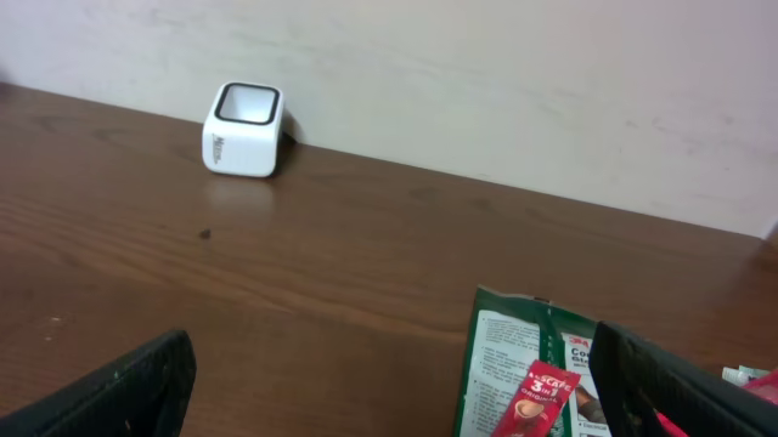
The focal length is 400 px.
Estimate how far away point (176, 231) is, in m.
0.385
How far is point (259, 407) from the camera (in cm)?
24.9
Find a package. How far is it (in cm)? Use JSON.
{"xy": [525, 331], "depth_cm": 32.9}
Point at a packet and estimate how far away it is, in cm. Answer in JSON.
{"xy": [547, 387], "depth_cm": 27.9}
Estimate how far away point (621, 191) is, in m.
0.597
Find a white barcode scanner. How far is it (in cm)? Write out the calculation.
Position in the image: (241, 128)
Edges: (205, 125), (279, 133)
Size in the image = √((279 - 205)² + (133 - 125)²) = 74 px
True size ≈ 8.7 cm
Depth = focal length × true size / size in the image = 400 × 8.7 / 74 = 47.0 cm
